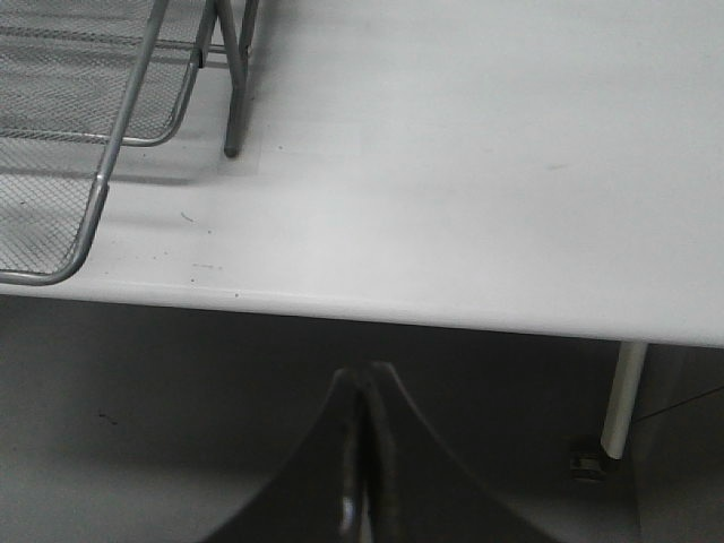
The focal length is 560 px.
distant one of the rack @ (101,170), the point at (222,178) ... the point at (222,178)
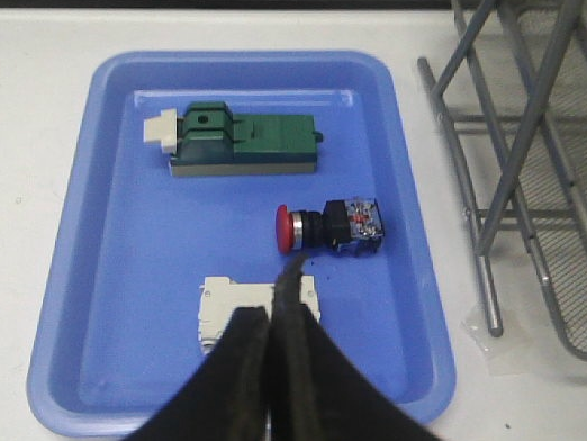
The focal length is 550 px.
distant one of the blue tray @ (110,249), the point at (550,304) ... the blue tray @ (110,249)
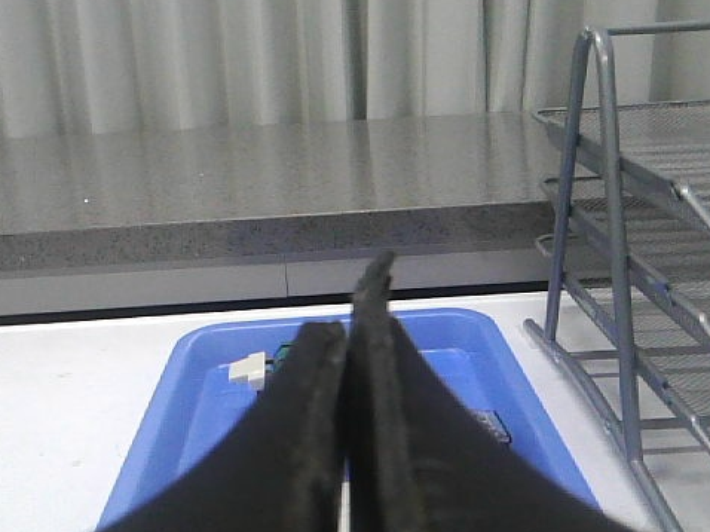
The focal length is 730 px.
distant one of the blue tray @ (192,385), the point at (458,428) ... the blue tray @ (192,385)
